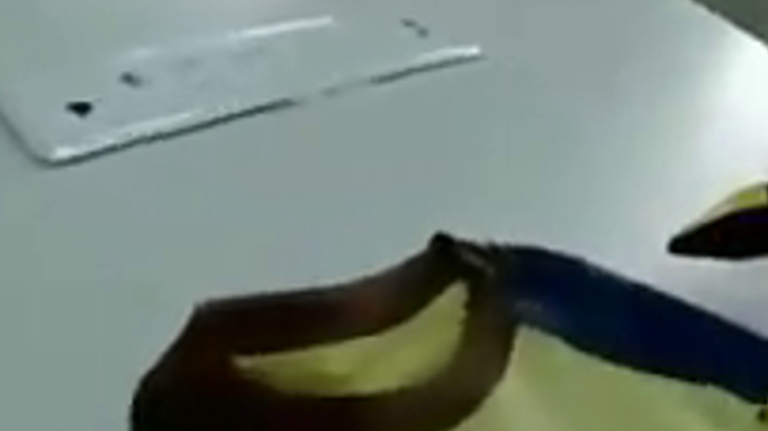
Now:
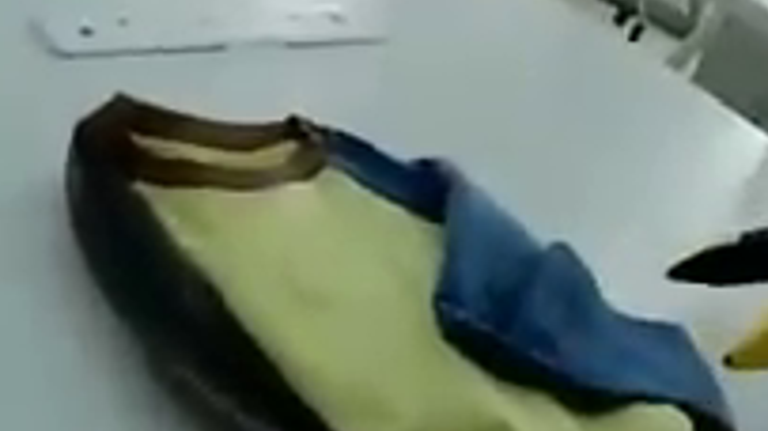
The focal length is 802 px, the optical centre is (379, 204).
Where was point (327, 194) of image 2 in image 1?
[541, 393]
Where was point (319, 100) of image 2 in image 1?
[449, 181]
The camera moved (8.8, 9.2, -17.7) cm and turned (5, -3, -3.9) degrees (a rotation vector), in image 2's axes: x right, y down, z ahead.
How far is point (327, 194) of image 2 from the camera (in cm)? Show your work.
Match in image 1: (541, 393)
Lens distortion: small
With the camera's turn undone = (541, 393) rotated by (-5, 3, 3.9) degrees = (574, 484)
Parallax in y = 484 - 194 = 290 px
Pixels from centre = 484 - 204 = 280 px
Depth = (focal length * move down - pixels from centre * move ahead) / parallax = (802 * 9.2 - 280 * (-17.7)) / 290 = (7378.4 - (-4956)) / 290 = 12334.4 / 290 = 42.5 cm
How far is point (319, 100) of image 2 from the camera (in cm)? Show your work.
Match in image 1: (449, 181)
Lens distortion: small
With the camera's turn undone = (449, 181) rotated by (-5, 3, 3.9) degrees = (491, 257)
Parallax in x = 491 - 319 = 172 px
Pixels from centre = 491 - 379 = 112 px
Depth = (focal length * move right - pixels from centre * move ahead) / parallax = (802 * 8.8 - 112 * (-17.7)) / 172 = (7057.6 - (-1982.4)) / 172 = 9040 / 172 = 52.6 cm
